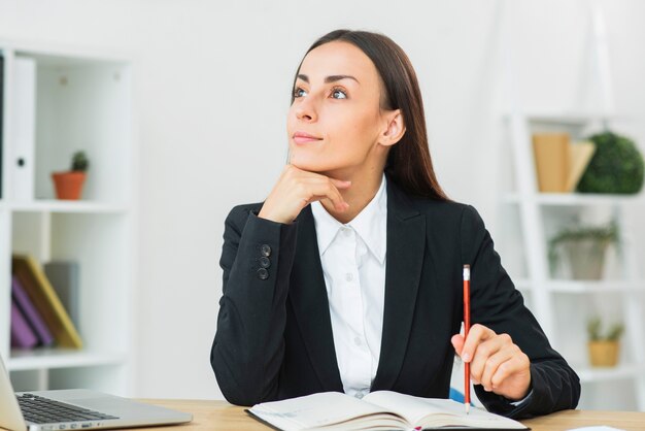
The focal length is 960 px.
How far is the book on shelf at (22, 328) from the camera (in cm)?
257.2
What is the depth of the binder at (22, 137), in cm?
252.0
